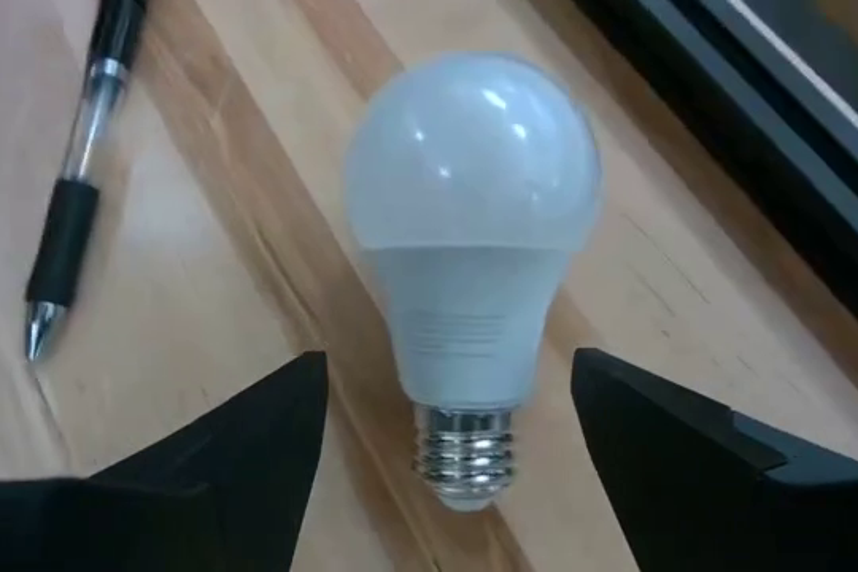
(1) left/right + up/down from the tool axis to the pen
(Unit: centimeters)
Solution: 11.5 to the left; 0.2 up
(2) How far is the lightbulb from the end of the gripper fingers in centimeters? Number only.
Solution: 4.3
